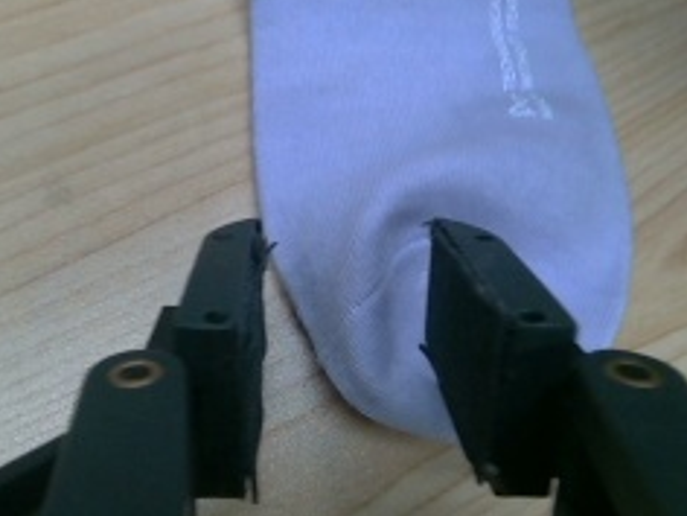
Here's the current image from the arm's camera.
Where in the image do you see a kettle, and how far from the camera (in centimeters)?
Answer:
Not in frame
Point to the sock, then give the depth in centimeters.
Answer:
438,135, 12 cm
